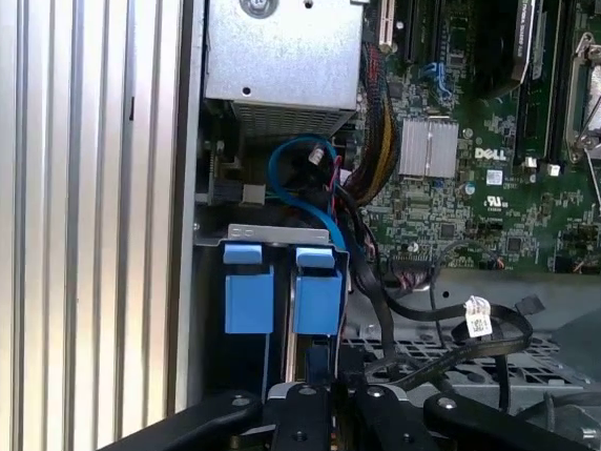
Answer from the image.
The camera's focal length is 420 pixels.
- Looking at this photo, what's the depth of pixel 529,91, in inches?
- Looks like 12.6 in.
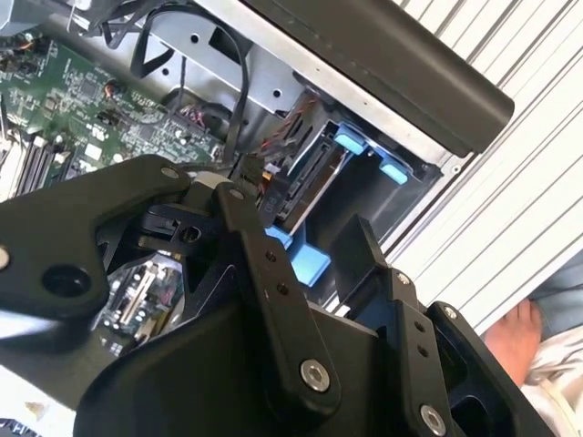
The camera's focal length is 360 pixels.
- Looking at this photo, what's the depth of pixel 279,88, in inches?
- Looks like 9.4 in.
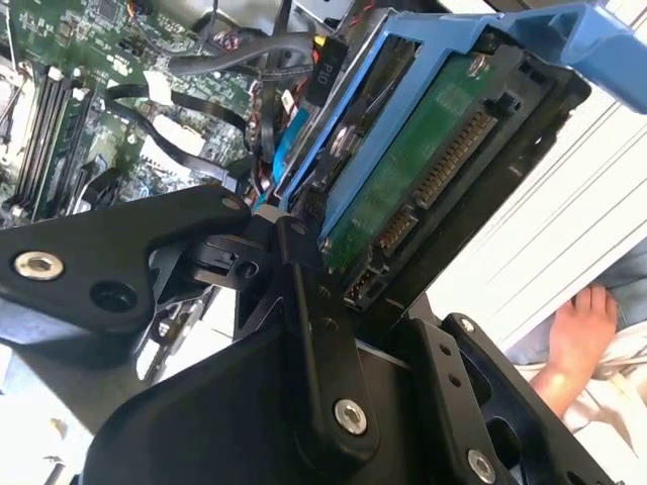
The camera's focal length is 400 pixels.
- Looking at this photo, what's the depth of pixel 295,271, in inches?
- Looks like 3.7 in.
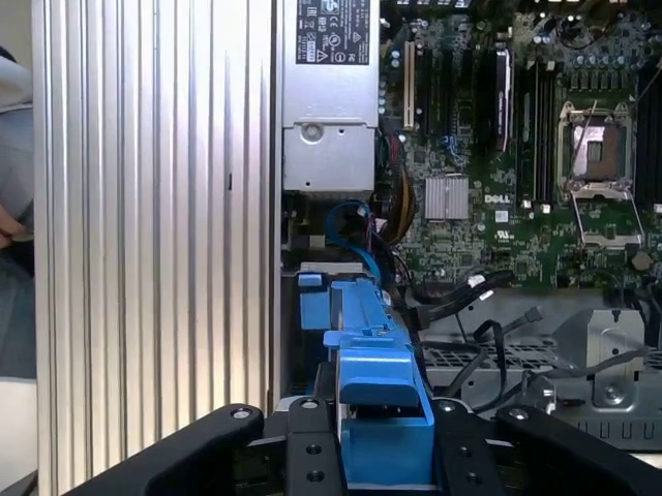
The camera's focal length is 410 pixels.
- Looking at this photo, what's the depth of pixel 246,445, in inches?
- Looks like 4.0 in.
